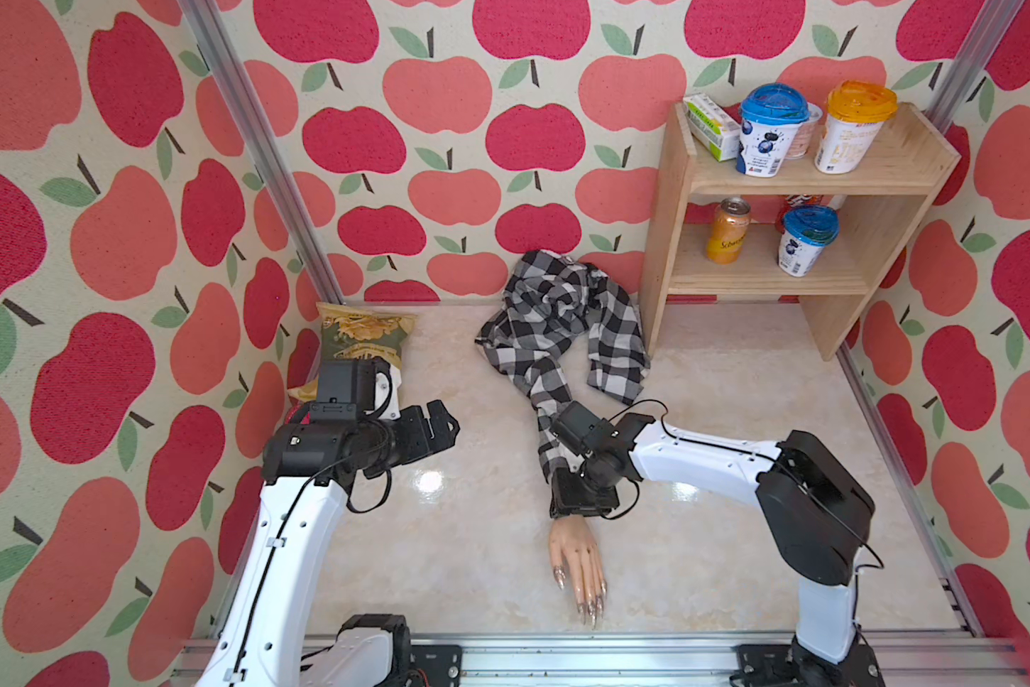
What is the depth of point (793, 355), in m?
1.149
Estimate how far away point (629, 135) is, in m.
0.965
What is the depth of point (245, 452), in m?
0.915
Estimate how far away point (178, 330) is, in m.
0.747
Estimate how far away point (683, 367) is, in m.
1.126
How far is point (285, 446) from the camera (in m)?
0.493
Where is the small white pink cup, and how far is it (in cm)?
(798, 145), 83.4 cm
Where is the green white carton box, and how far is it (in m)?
(714, 128), 0.834 m
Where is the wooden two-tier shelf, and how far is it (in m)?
(796, 231), 0.918 m
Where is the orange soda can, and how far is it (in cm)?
(727, 233), 94.2 cm
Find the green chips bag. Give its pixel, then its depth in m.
(347, 332), 1.068 m
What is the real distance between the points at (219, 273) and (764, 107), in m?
0.887
